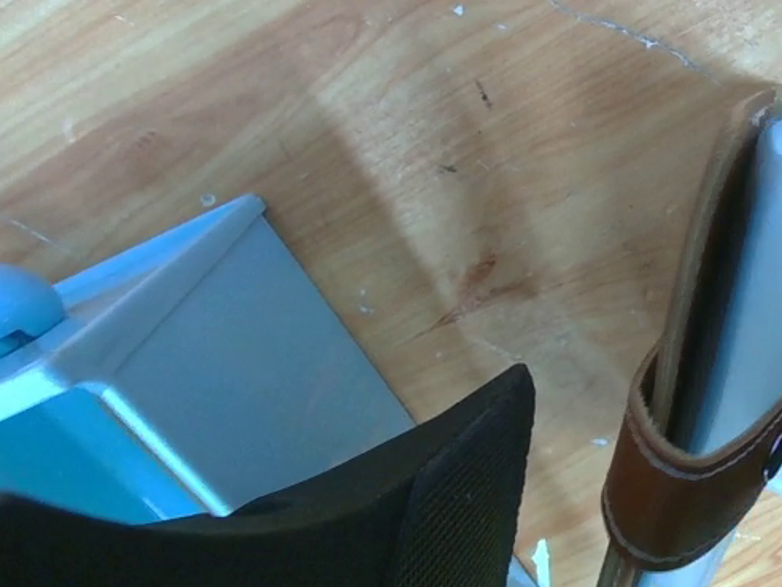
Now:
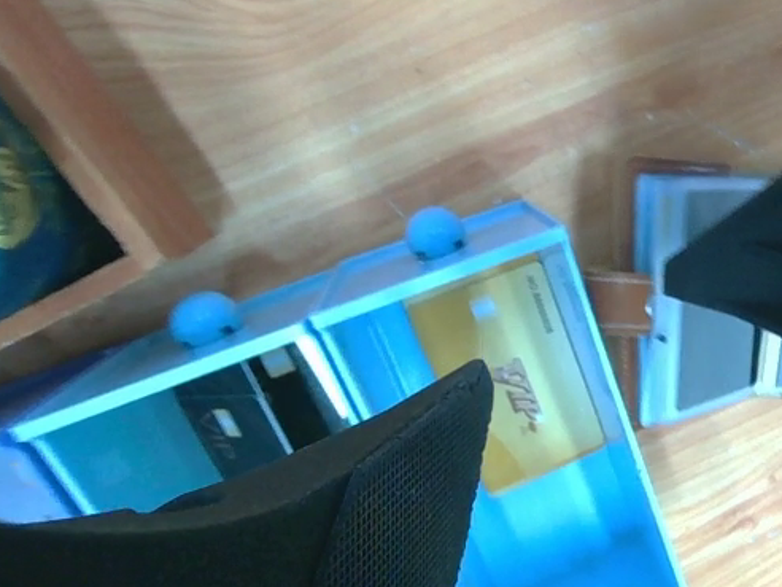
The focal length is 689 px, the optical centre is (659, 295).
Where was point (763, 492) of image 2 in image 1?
[764, 575]
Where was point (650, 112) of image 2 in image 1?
[457, 0]
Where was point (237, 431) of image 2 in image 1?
out of view
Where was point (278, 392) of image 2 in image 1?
out of view
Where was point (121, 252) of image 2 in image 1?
out of view
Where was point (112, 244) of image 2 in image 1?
out of view
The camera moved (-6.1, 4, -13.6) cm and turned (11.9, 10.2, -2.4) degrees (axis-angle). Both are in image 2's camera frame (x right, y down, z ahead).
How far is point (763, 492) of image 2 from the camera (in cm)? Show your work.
Same point in image 1: (764, 575)
Lens distortion: small
With the camera's turn undone = (764, 575) rotated by (-11.9, -10.2, 2.4) degrees = (629, 758)
Parallax in y = 758 - 492 = 266 px
Pixels from centre = 758 - 295 = 463 px
Depth = (focal length * move down - pixels from centre * move ahead) / parallax = (689 * 4 - 463 * (-13.6)) / 266 = (2756 - (-6296.8)) / 266 = 9052.8 / 266 = 34.0 cm
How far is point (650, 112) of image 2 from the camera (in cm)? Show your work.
Same point in image 1: (457, 0)
Lens distortion: small
With the camera's turn undone = (457, 0) rotated by (-11.9, -10.2, 2.4) degrees = (344, 134)
Parallax in x = 344 - 650 = -306 px
Pixels from centre = 344 - 659 = -315 px
Depth = (focal length * move right - pixels from centre * move ahead) / parallax = (689 * (-6.1) - (-315) * (-13.6)) / (-306) = (-4202.9 - 4284) / (-306) = -8486.9 / (-306) = 27.7 cm
